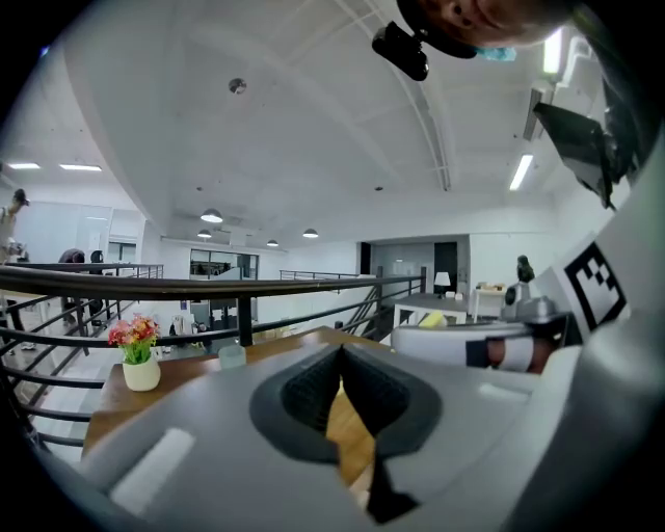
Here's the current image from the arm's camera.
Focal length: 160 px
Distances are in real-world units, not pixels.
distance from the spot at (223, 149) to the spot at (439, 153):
14.0 ft
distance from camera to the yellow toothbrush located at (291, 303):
Yellow toothbrush not found
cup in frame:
Yes
